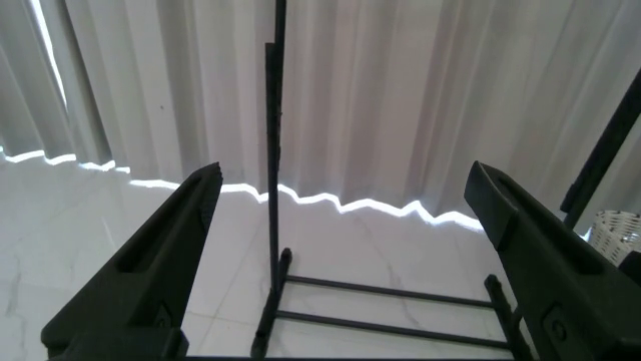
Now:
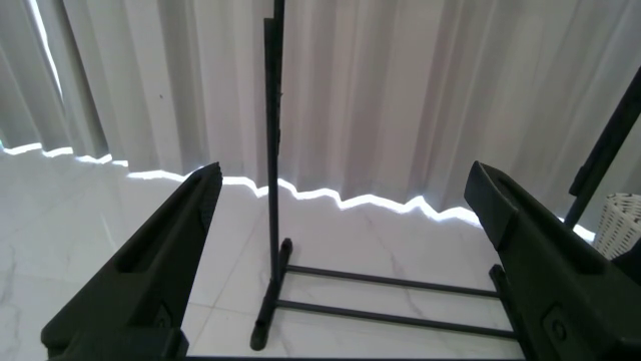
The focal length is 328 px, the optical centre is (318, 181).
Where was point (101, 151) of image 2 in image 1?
[104, 158]
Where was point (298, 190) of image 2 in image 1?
[299, 195]
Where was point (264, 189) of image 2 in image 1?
[265, 195]
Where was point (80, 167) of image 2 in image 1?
[83, 174]
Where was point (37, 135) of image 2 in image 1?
[40, 142]
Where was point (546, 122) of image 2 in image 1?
[541, 135]
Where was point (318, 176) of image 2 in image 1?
[319, 182]
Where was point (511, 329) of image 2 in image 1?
[504, 340]
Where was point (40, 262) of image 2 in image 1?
[44, 271]
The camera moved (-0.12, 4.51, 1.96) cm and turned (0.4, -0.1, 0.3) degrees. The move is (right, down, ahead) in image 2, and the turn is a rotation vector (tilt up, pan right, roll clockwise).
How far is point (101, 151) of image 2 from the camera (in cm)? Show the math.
Match in image 1: (104, 158)
Lens distortion: small
With the camera's turn undone = (104, 158) rotated by (-0.4, 0.1, -0.3) degrees = (105, 161)
Shift in y = 161 - 151 = 10 px
Pixels from centre = 161 - 181 = -20 px
Depth = (focal length * move down - pixels from centre * move ahead) / shift = (328 * 4.51 - (-20) * 1.96) / 10 = (1479.28 - (-39.2)) / 10 = 1518.48 / 10 = 151.8 cm
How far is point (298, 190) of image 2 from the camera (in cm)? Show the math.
Match in image 1: (299, 195)
Lens distortion: small
With the camera's turn undone = (299, 195) rotated by (-0.4, 0.1, -0.3) degrees = (300, 197)
Shift in y = 197 - 190 = 7 px, too small to triangulate
Depth by eye ~ 135.0 cm
